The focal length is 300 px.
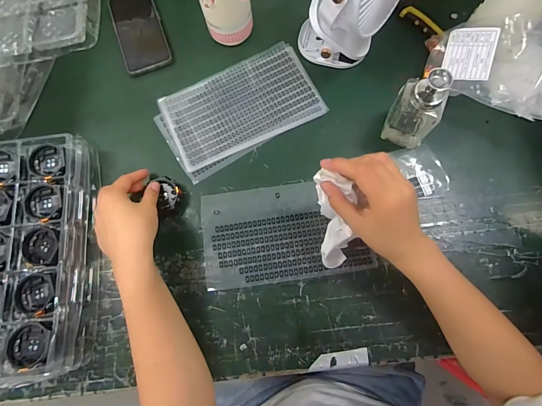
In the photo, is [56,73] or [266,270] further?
[56,73]

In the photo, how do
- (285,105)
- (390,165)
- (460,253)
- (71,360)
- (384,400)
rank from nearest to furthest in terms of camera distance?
(390,165) → (71,360) → (460,253) → (285,105) → (384,400)

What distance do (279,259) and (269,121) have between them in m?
0.205

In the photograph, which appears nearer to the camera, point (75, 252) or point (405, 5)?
point (75, 252)

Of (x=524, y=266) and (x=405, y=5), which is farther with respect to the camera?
(x=405, y=5)

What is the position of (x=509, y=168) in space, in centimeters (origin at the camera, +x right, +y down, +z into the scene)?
(33.9, -4.9, 42.9)

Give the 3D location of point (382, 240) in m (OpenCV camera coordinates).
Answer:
(0.113, 0.039, 0.308)

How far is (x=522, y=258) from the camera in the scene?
392 mm

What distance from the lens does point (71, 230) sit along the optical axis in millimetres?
387

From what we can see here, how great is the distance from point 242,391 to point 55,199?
44.4 cm

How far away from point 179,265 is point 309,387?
1.046 feet

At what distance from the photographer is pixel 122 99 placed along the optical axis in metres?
0.497

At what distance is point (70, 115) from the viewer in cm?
48.7

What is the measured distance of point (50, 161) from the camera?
0.417m

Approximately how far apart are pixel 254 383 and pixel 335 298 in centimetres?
29.4

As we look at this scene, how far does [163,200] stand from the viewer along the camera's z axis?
427mm

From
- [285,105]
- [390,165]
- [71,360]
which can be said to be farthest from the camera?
[285,105]

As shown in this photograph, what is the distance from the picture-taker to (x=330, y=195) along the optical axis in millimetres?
325

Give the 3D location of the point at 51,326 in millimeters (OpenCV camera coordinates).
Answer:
(-255, 143, 355)

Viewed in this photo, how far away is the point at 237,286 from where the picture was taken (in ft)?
1.316

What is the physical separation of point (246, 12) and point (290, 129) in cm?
19.0

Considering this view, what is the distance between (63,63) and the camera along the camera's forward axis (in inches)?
19.87

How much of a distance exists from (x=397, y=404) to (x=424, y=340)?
0.712ft
